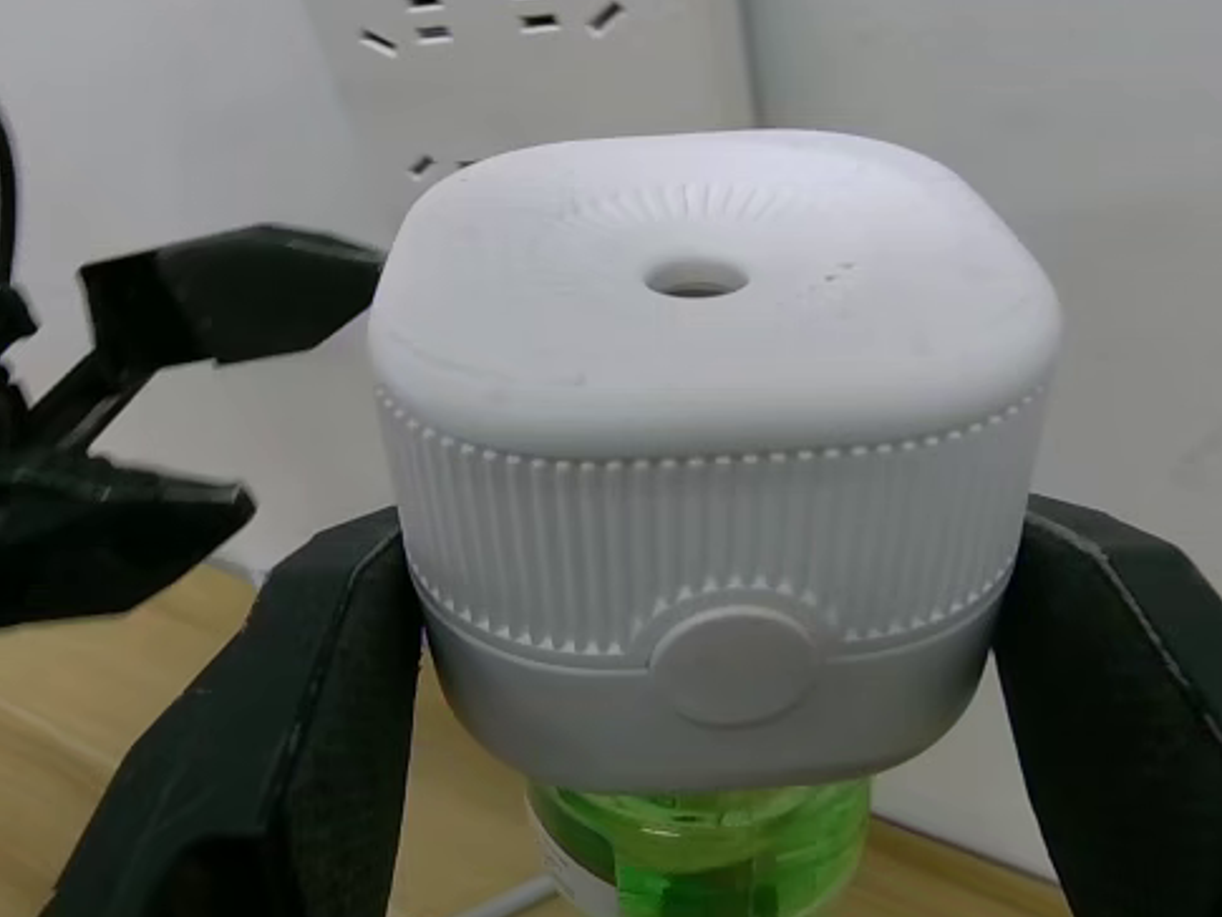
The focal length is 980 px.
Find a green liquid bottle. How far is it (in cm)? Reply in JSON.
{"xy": [691, 850], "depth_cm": 9.2}
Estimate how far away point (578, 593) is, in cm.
7.2
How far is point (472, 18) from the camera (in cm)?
19.2
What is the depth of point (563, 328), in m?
0.07
